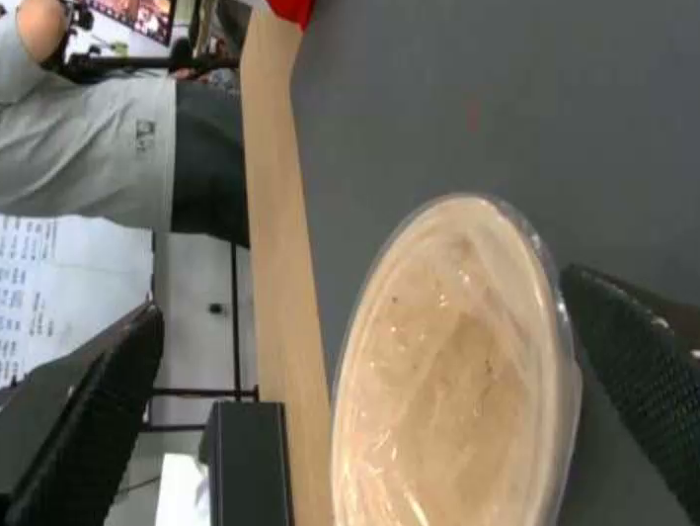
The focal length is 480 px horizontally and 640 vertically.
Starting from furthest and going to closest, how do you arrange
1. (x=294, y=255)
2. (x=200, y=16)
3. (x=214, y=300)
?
(x=214, y=300) → (x=200, y=16) → (x=294, y=255)

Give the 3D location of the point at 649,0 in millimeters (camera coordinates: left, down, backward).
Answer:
(-138, -91, -229)

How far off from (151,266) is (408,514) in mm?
2562

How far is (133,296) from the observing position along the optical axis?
2493mm

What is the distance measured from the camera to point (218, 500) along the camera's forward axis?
22.01 inches

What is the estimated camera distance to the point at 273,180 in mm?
764

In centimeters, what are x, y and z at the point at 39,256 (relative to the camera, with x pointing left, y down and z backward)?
(156.0, -2.5, -231.7)

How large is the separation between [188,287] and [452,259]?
108.06 inches

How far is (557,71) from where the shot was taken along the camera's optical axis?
10.80 inches

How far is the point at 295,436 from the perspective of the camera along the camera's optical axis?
0.600 m

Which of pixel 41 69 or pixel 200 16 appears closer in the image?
pixel 41 69

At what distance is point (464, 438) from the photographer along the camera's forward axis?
0.263 metres

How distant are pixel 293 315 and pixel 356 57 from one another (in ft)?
0.858

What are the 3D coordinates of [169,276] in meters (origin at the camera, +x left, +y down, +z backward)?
(1.064, 0.057, -2.775)

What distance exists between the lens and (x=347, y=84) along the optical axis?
0.531m

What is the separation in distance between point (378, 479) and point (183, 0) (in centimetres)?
187.4

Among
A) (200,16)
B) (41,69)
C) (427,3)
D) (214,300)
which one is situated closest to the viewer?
(427,3)

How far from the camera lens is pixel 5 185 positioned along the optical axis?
106.7 centimetres

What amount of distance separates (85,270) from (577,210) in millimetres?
2605

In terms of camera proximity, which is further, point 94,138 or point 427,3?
point 94,138

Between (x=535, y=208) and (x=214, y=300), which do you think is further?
(x=214, y=300)

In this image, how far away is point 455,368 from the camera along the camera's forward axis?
0.891 feet

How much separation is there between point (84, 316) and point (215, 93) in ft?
4.848
